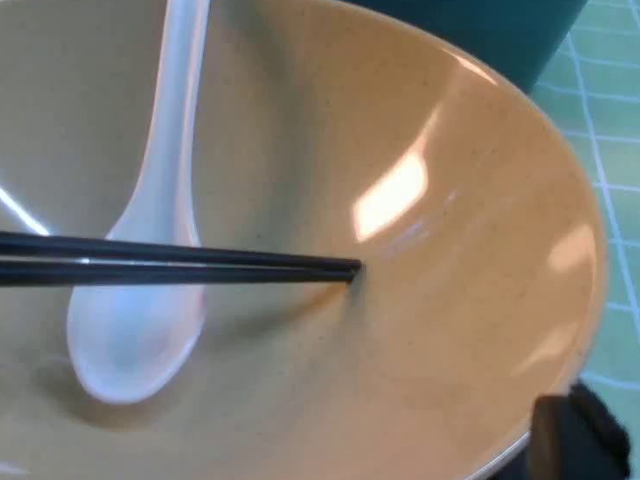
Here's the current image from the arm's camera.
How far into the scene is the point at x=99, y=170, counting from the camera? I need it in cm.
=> 27.6
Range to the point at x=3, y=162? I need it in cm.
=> 26.3
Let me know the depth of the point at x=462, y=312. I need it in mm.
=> 217
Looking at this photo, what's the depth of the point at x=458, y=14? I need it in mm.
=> 349
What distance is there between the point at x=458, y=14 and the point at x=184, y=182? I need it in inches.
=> 6.2
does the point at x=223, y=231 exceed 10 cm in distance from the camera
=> Yes.
